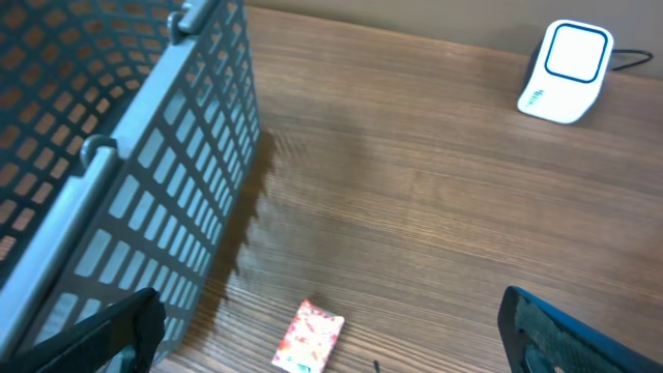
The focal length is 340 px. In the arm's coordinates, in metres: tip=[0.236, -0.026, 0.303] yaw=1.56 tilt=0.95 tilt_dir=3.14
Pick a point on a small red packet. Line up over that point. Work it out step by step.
Small red packet: at (309, 337)
Spot straight below the gripper: (331, 350)
Error right in the image ≈ -0.023 m
Error up in the image ≈ 0.012 m
Image right, in the arm's axes = (cos(yaw), sin(yaw)) = (cos(1.56), sin(1.56)) = (0.011, 1.000)
Image up, in the arm's axes = (-sin(yaw), cos(yaw)) = (-1.000, 0.011)
Move = error right × image right + error up × image up = -0.023 × (0.011, 1.000) + 0.012 × (-1.000, 0.011) = (-0.012, -0.023) m
New position = tip + move = (0.236, -0.026) + (-0.012, -0.023) = (0.224, -0.049) m
Length of the move = √((-0.012)² + (-0.023)²) = 0.026 m
Lined up before moving (within 0.02 m)? 0.026 ≥ 0.02, so no
